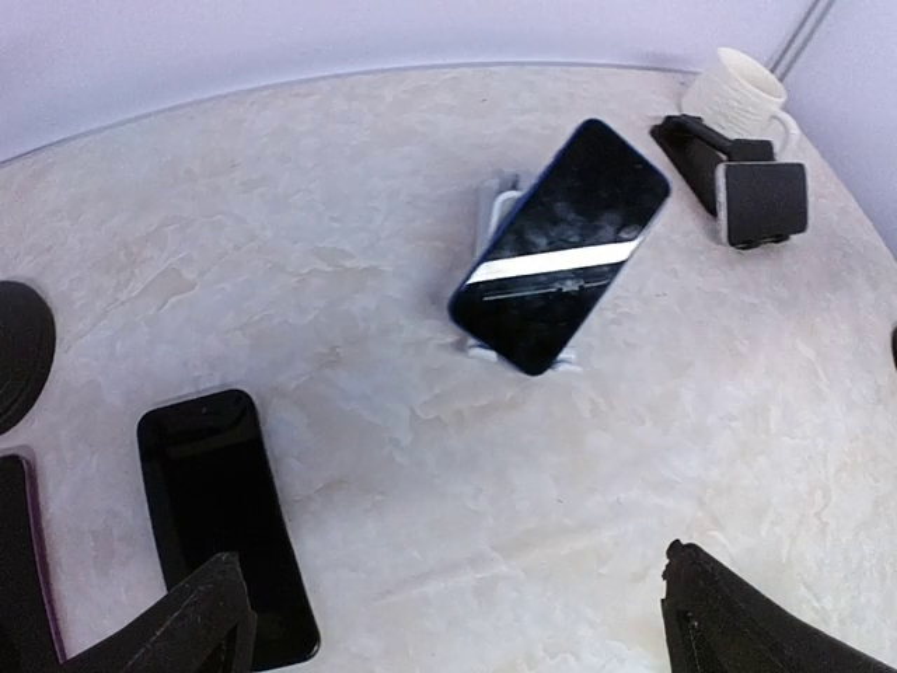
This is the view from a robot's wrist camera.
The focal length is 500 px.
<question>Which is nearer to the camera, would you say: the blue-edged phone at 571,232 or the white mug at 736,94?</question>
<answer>The blue-edged phone.</answer>
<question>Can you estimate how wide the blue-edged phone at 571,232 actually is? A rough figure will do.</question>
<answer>71 mm.</answer>
